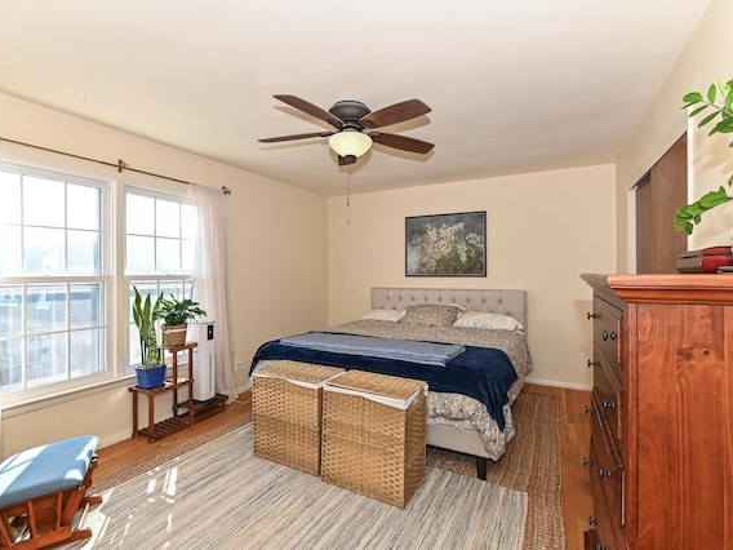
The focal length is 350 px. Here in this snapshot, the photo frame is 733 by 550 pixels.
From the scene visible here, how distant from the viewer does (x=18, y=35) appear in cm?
183

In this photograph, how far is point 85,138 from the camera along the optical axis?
2.85m

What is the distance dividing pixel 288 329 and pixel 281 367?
2.12m

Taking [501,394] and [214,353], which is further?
[214,353]

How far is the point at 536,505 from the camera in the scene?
2048 millimetres

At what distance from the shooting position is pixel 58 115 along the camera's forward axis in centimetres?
271

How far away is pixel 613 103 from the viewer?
2.38 meters

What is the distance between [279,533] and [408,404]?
955 millimetres

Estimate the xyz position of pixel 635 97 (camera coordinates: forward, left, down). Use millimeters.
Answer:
(2279, -1817, -1196)

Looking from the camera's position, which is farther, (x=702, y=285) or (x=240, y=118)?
(x=240, y=118)

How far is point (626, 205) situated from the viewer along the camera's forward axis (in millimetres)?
3121

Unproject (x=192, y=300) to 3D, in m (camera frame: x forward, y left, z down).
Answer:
(3.68, 1.76, 0.26)

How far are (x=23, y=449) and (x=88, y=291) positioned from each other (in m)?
1.16

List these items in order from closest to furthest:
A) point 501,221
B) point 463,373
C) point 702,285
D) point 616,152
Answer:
point 702,285 < point 463,373 < point 616,152 < point 501,221

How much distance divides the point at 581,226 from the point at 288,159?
131 inches

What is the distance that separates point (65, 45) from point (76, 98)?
0.72m

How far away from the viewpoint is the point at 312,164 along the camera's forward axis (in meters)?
3.89

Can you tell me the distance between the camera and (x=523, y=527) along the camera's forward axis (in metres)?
1.88

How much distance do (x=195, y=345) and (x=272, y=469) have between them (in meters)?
1.43

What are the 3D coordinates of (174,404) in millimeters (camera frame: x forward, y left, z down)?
(3405, 1795, 1221)

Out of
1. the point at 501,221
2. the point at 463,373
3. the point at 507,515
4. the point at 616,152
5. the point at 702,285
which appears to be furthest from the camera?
the point at 501,221

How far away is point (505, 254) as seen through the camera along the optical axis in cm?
432

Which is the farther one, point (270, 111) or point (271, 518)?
point (270, 111)
